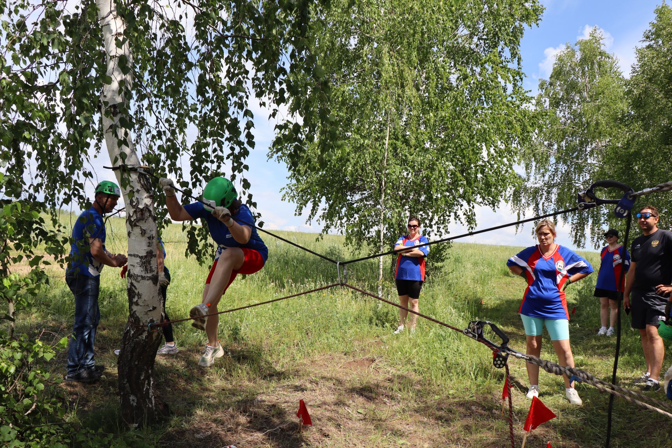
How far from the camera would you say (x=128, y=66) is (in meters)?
2.80

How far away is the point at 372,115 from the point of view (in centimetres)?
833

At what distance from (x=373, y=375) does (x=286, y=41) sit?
11.7 ft

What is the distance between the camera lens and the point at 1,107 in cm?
271

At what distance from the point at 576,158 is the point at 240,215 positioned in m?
16.6

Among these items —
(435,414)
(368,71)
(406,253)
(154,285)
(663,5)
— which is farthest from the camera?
(663,5)

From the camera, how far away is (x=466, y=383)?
4660 mm

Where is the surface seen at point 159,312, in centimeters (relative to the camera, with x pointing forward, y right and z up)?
(344, -139, -69)

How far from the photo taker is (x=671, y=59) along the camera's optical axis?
9.34 m

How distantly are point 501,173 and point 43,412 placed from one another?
863 centimetres

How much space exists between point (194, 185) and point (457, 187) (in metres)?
6.28

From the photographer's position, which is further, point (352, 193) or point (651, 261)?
point (352, 193)

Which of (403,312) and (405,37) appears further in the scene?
(405,37)

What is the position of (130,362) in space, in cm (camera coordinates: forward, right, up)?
(341, -160, -108)

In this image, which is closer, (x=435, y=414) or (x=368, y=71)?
(x=435, y=414)

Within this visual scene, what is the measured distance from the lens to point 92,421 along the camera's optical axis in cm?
308

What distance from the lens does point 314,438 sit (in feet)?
11.9

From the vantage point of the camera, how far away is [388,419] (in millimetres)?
3975

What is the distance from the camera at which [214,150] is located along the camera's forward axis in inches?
164

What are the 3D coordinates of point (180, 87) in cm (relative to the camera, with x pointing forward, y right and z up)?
(358, -128, 112)

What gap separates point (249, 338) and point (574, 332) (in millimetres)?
5472

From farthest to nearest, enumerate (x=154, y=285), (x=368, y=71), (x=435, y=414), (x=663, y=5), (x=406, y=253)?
(x=663, y=5), (x=368, y=71), (x=406, y=253), (x=435, y=414), (x=154, y=285)

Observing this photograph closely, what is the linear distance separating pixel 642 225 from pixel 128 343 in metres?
5.29
